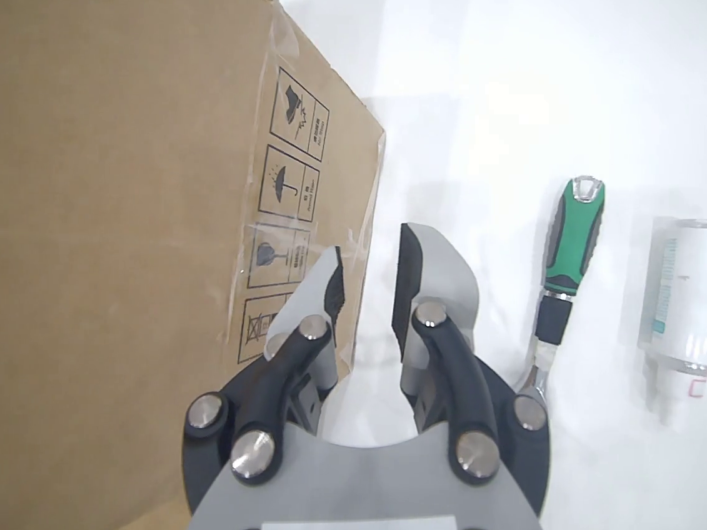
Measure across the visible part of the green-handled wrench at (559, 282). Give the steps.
Actual span ≈ 16.7 cm
Edges: (530, 386), (590, 176)
Span in the image = √((590 - 530)² + (386 - 176)²) = 218 px
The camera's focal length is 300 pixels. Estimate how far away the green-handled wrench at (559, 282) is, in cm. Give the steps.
Depth = focal length · actual span / span in the image = 300 · 16.7 / 218 = 23.0 cm
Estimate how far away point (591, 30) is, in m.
0.23
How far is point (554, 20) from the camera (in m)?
0.24
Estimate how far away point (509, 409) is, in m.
0.07
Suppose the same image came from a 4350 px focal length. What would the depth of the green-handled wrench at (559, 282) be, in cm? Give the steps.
Depth = focal length · actual span / span in the image = 4350 · 16.7 / 218 = 333.2 cm
